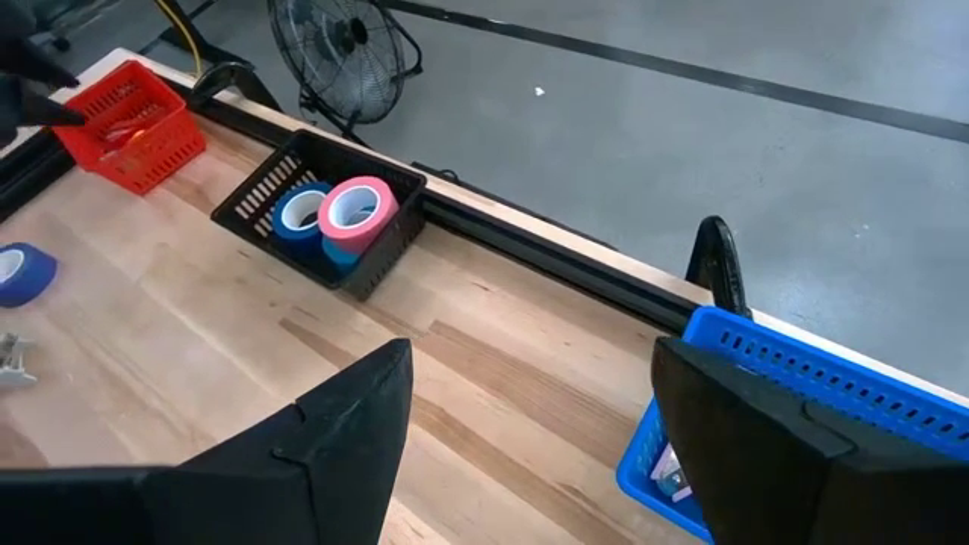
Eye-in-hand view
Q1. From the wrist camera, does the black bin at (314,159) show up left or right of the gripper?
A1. left

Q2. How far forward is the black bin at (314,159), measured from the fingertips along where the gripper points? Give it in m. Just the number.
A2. 0.367

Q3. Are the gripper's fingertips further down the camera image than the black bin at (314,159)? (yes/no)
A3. Yes.

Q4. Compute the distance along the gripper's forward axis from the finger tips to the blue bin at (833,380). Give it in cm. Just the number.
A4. 12.7

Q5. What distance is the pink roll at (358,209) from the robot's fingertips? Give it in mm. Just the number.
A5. 319

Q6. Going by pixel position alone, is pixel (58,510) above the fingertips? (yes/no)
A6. No.

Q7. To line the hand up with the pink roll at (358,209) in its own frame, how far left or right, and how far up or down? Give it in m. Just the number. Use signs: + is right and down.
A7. [-0.121, 0.036]

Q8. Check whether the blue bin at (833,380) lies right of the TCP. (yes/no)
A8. Yes.

